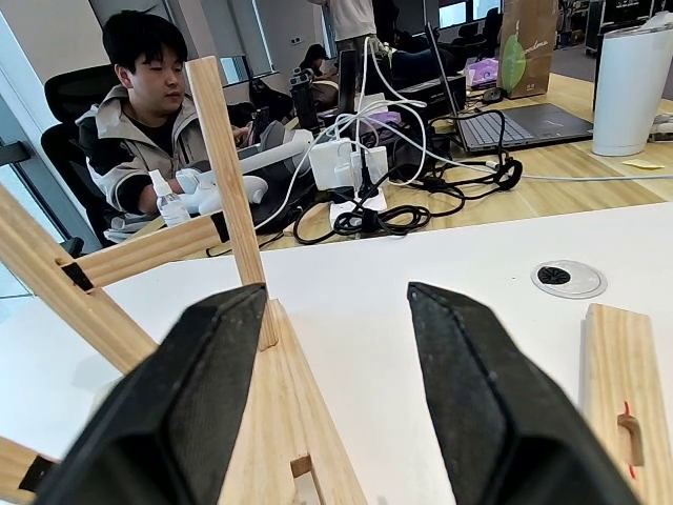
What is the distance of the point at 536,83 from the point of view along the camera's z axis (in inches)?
37.40

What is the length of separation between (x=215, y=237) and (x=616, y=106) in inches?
23.49

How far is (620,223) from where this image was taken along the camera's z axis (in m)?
0.349

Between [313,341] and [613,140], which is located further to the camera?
[613,140]

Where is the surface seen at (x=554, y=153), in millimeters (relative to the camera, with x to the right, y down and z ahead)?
(385, -209, 563)

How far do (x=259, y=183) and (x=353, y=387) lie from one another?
1.495 ft

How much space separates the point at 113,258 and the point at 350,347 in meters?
0.199

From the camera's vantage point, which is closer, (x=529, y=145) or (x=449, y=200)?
(x=449, y=200)

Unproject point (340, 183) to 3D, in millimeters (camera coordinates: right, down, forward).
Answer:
(7, -149, 540)

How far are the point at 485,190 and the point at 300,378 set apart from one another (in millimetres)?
422

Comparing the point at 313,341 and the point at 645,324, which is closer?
the point at 645,324

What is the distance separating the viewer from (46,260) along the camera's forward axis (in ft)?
0.674

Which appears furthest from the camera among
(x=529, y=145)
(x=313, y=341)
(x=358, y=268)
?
(x=529, y=145)

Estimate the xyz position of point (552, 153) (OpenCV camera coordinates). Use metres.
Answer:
(0.383, -0.209, 0.566)

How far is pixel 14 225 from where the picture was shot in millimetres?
196

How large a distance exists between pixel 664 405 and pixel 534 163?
0.478m

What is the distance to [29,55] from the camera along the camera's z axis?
1.083 metres

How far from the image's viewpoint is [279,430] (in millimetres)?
203

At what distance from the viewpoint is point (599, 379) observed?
0.647ft

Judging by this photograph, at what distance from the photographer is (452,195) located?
0.487 meters

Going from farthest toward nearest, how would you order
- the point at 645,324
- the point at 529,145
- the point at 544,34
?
the point at 544,34 > the point at 529,145 > the point at 645,324

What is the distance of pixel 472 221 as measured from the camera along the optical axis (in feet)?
1.421

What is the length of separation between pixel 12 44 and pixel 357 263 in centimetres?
152.9
